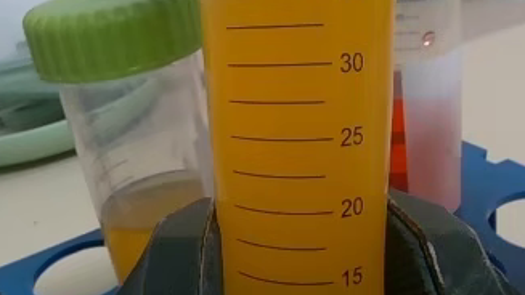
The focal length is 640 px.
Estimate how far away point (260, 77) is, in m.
0.079
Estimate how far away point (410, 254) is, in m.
0.079
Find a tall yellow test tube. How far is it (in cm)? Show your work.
Position in the image: (302, 93)
Edge pixels: (214, 153), (387, 153)
Apparent size = 387 - 214 = 173 px
Actual size ≈ 2.3 cm
Distance = focal length · actual size / apparent size = 640 · 2.3 / 173 = 8.5 cm
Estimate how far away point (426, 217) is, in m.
0.085
